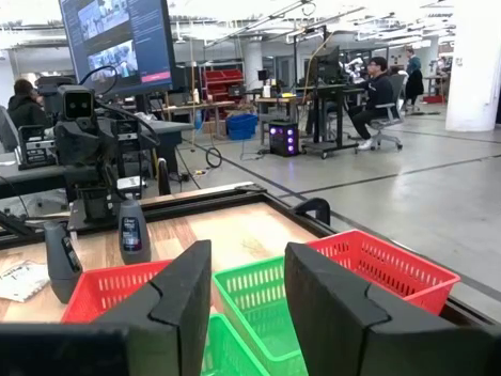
Operator question: how far should I jog the arm left/right and up/down to center on the green basket at column 249, row 283? Use a full sentence.
Answer:
Relative to where the gripper currently aims, the green basket at column 249, row 283 lies 3.0 cm right and 19.3 cm down.
Quick one: fingertip distance to the red basket at column 389, row 266? Use a full sentence.
Answer:
The straight-line distance between the gripper tips and the red basket at column 389, row 266 is 39.5 cm.
Forward distance along the approach axis, fingertips to the green basket at column 249, row 283? Use a full sentence.
Answer:
The approach-axis offset between the TCP and the green basket at column 249, row 283 is 26.0 cm.
